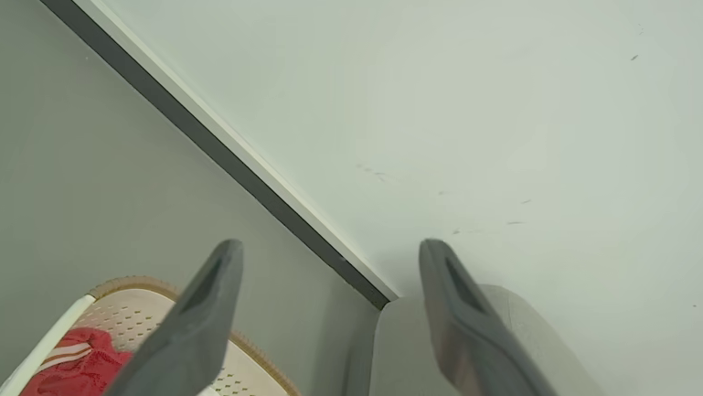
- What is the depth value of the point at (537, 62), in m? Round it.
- 0.60 m.
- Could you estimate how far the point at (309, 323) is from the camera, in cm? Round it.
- 77 cm.
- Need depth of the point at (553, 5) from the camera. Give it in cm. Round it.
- 56 cm.
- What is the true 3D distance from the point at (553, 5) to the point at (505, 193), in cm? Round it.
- 28 cm.
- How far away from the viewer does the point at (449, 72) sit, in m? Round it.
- 0.62 m.
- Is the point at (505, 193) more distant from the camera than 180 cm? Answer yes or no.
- No.
